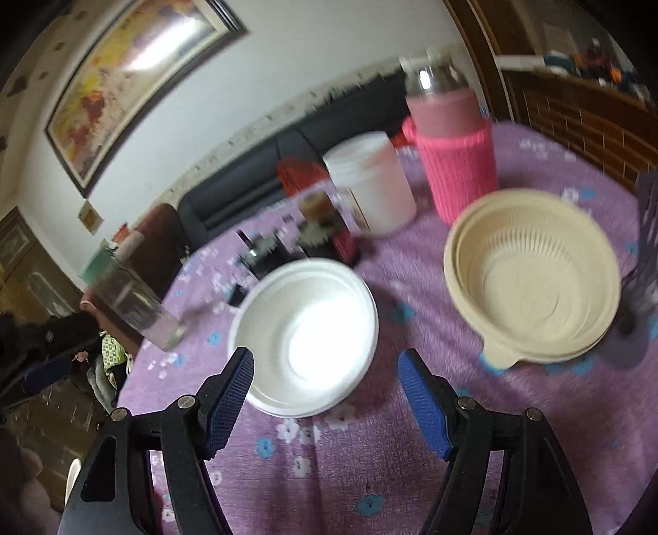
Query: Less than 28 cm between the lens and the surface at (337,266)? True or false?
Result: true
Query: Estimate how far from the lens the surface at (201,270) is.
Result: 51.1 cm
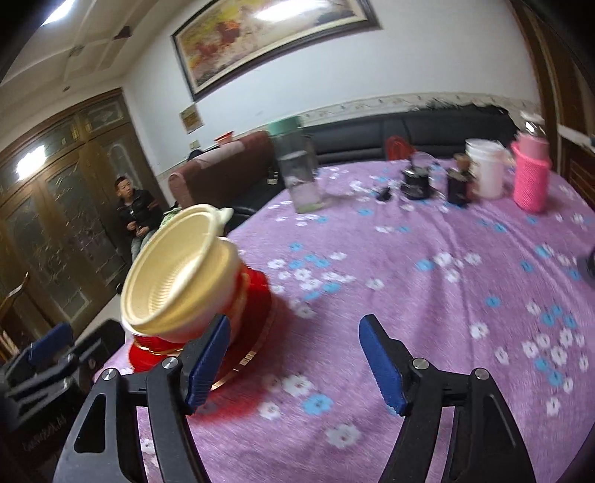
Query: Less than 20 cm between the lens and the surface at (321,232)? True or false?
Result: false
Query: Estimate how far from the lens the surface at (287,276) is.
Result: 32.4 cm
